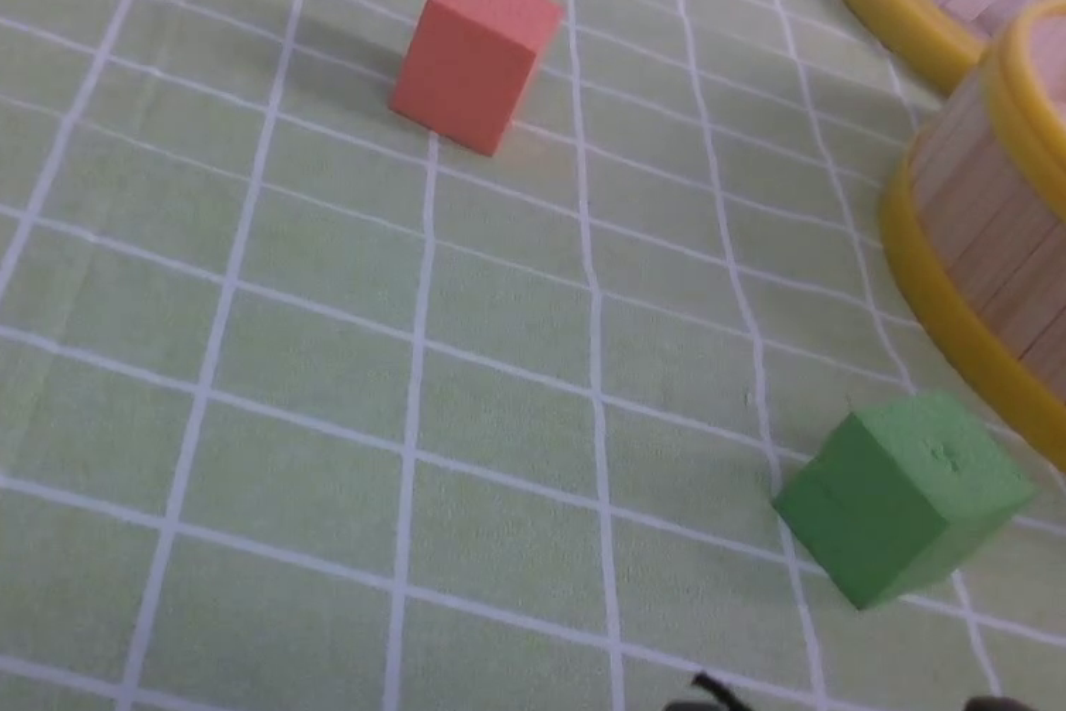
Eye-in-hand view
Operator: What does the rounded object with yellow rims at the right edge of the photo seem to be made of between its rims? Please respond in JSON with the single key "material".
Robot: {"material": "wood"}
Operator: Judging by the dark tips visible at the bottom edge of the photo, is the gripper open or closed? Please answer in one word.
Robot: Open
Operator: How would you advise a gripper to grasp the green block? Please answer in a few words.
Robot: Grip two opposite side faces.
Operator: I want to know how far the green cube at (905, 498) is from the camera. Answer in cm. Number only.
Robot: 28.4
